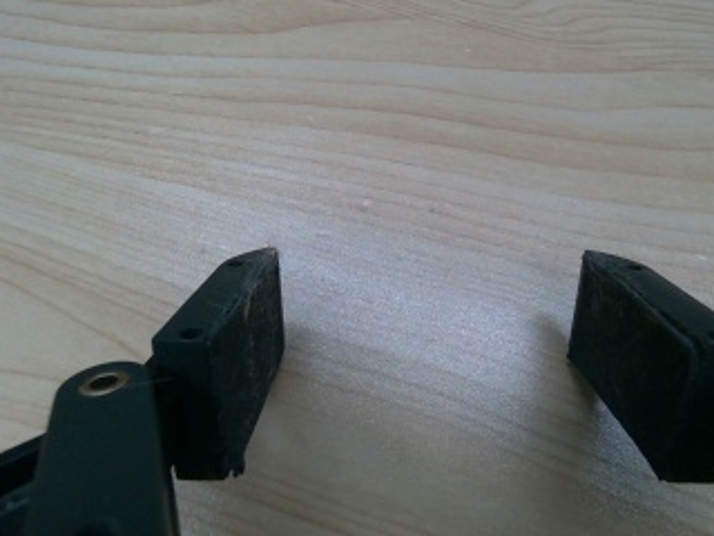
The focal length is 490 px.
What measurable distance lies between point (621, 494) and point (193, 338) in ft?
0.27

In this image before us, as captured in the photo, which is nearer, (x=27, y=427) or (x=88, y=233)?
(x=27, y=427)

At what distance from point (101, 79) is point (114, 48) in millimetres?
14

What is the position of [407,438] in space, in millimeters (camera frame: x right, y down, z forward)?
(10, 34, 97)

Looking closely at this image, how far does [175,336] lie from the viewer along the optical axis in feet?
0.21

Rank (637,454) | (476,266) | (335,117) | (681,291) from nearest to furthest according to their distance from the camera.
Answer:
(681,291)
(637,454)
(476,266)
(335,117)

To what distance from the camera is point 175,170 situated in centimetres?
13.3

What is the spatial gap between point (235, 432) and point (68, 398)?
0.072ft

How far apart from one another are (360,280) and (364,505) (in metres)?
0.05

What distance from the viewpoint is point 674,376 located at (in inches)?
2.49

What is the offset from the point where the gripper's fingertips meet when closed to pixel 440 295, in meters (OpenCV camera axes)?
(0.003, 0.000, 0.000)

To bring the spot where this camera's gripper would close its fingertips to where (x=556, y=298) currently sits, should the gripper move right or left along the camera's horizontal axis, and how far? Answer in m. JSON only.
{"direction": "right", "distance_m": 0.030}

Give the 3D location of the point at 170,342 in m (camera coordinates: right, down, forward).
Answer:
(-0.024, 0.010, 0.064)

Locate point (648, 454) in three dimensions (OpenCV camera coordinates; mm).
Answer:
(43, 28, 69)

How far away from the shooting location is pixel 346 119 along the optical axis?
139mm

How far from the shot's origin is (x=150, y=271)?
0.387 feet

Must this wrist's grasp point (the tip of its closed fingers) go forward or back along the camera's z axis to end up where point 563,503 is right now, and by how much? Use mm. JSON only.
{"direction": "back", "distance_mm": 22}

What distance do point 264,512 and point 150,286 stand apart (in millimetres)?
57

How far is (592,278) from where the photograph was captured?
0.275 feet

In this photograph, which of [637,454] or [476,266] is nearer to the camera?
[637,454]

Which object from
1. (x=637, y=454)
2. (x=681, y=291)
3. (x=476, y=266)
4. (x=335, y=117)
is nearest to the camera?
(x=681, y=291)

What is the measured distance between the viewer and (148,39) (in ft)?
0.52

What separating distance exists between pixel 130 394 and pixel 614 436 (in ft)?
0.29

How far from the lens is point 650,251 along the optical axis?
0.375 feet

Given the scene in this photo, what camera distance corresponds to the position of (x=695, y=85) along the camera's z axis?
5.54 inches

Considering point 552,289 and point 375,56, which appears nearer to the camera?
point 552,289

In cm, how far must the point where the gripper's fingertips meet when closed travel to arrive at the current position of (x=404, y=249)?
1.4
